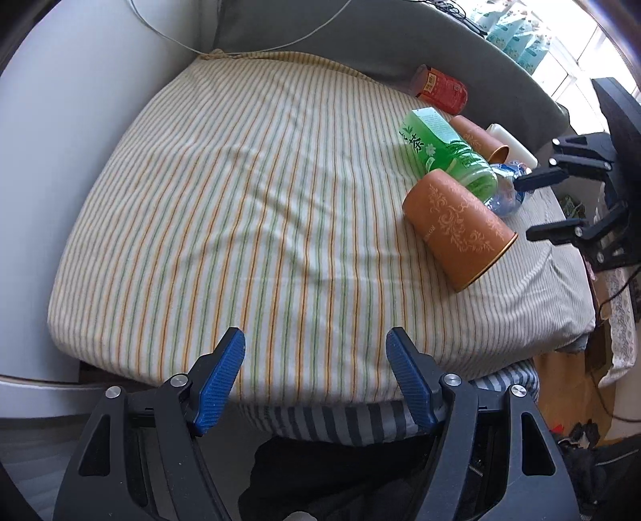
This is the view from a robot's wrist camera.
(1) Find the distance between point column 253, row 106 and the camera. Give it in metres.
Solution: ~0.240 m
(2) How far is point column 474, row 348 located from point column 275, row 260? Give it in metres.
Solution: ~0.182 m
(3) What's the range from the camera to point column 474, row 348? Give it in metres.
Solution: ~0.173 m
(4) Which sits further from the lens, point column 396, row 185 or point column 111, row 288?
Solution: point column 396, row 185
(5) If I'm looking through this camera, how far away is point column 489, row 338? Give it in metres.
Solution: ~0.178 m
